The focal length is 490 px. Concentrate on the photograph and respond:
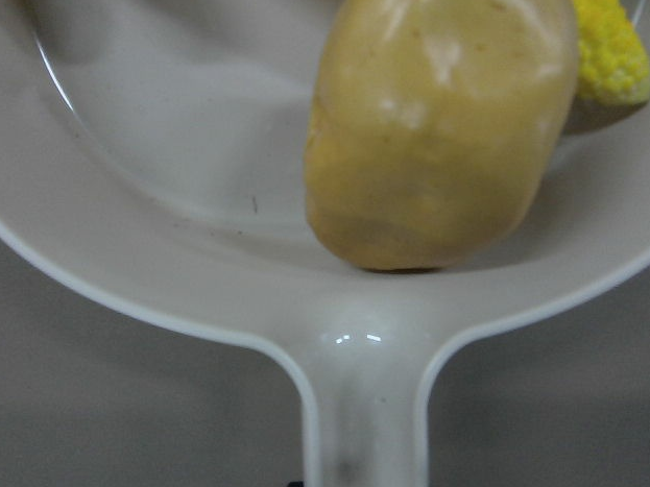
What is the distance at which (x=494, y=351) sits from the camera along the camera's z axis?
0.177 meters

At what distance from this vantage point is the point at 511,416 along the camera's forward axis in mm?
176

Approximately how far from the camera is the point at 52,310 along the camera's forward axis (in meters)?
0.166

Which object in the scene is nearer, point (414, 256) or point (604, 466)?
point (414, 256)

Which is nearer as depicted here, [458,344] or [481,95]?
[481,95]

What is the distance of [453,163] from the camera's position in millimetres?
105

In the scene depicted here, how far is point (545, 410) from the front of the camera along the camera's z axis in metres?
0.177

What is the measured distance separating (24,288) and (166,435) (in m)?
0.071

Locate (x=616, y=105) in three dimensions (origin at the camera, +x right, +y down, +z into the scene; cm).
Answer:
(9.2, -4.4, 15.4)

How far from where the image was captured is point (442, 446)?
17.5 cm

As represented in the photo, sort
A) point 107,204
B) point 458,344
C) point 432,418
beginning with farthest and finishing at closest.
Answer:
point 432,418 > point 107,204 > point 458,344

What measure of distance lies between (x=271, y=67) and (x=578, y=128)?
0.107 m

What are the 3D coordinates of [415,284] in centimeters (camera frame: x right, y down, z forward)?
(2.6, 1.2, 14.1)

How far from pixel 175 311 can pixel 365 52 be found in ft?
0.252

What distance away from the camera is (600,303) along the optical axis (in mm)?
180

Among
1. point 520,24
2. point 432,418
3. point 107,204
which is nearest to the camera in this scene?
point 520,24

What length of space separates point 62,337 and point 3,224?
6.2 centimetres

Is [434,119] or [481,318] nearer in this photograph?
[434,119]

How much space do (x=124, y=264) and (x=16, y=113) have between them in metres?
0.063

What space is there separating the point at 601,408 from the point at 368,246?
0.119 metres

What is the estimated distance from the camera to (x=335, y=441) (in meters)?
0.118

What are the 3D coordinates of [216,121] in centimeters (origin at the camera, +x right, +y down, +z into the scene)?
(-3.8, -4.3, 17.3)

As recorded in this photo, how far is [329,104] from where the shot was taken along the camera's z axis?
11.0 centimetres
